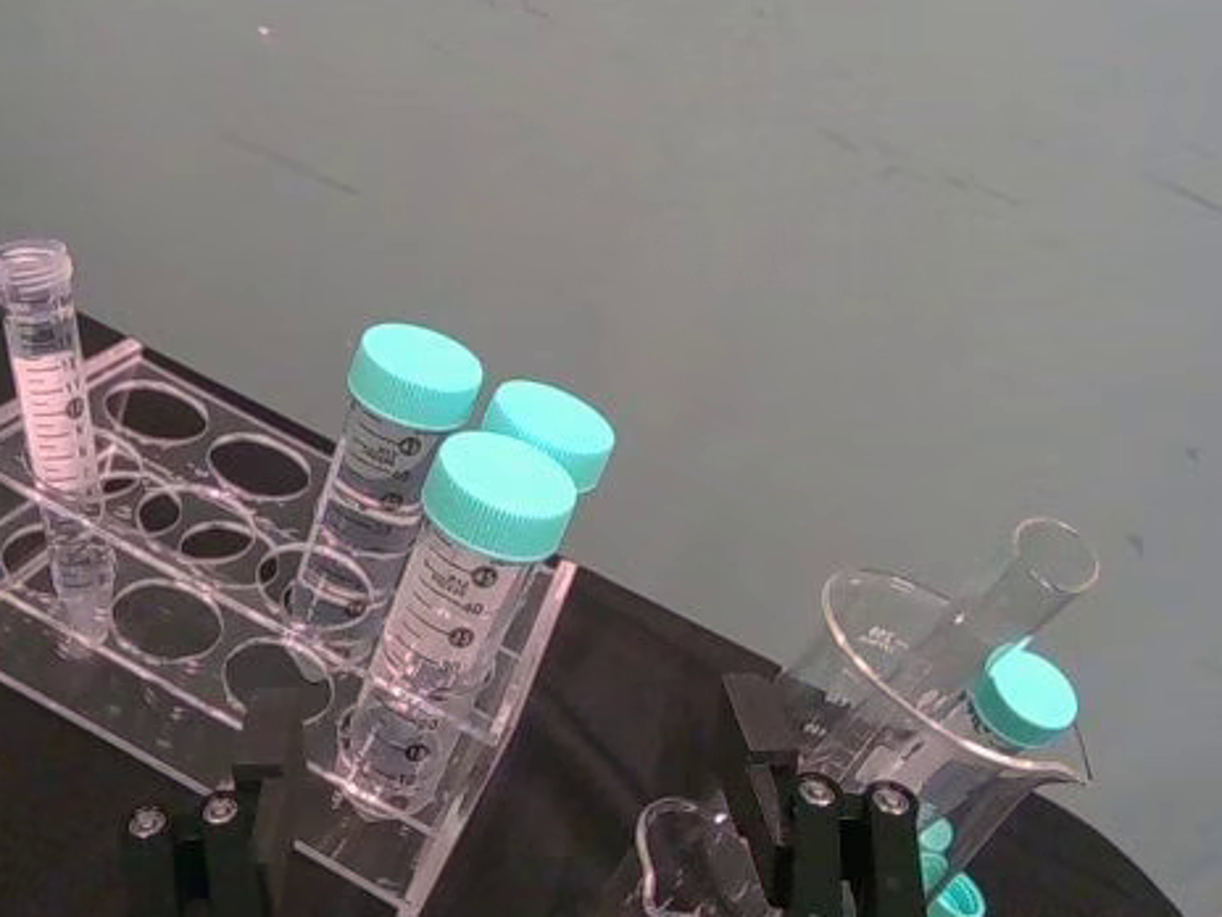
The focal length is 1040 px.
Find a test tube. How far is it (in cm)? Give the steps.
Position in the image: (27, 270)
Opposite edges: (28, 447), (92, 433)
Size in pixels = sqrt((92 - 28)**2 + (447 - 433)**2) = 66 px
Real size ~ 1.5 cm
Distance from the camera = focal length * real size / size in pixels = 1040 * 1.5 / 66 = 23.6 cm
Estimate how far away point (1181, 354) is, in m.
0.65
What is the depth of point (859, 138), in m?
0.66
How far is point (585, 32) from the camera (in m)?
0.69
